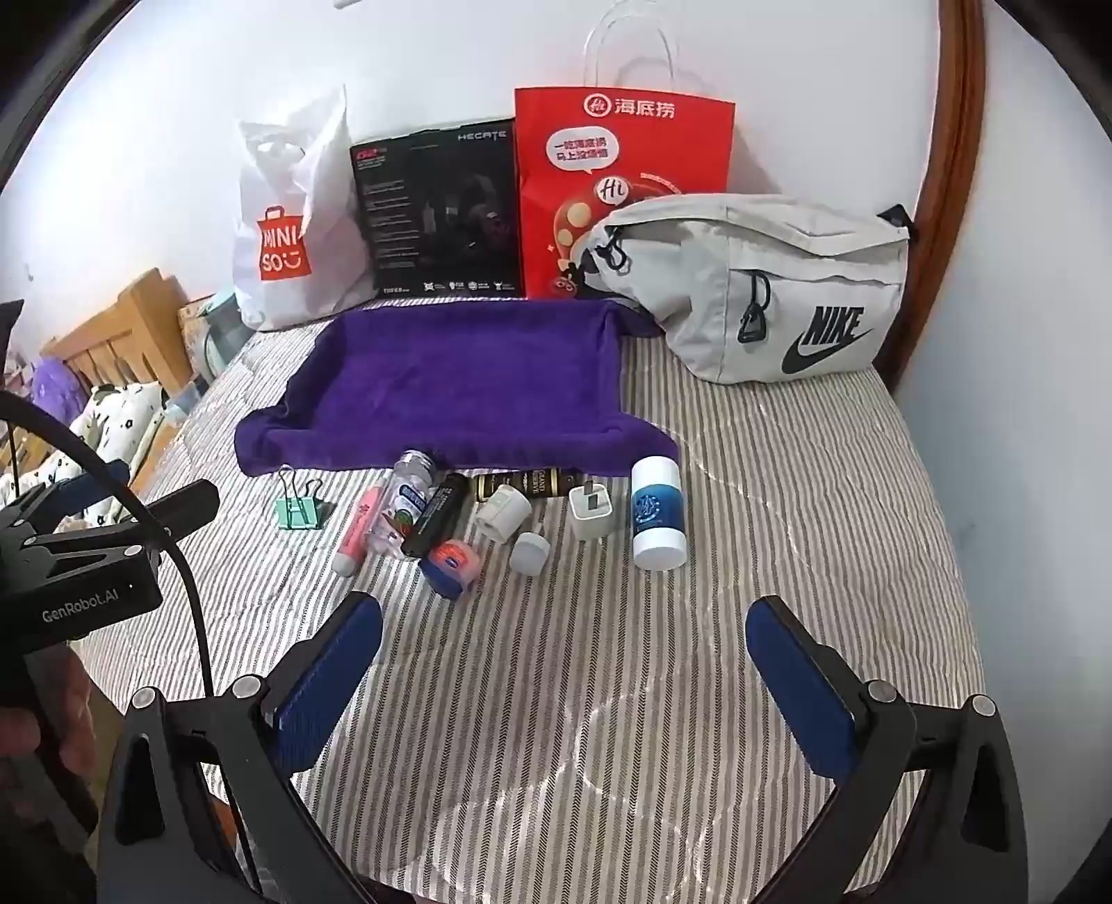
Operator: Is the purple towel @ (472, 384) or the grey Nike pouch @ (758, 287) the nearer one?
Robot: Checking the purple towel @ (472, 384) against the grey Nike pouch @ (758, 287), the one with less depth is the grey Nike pouch.
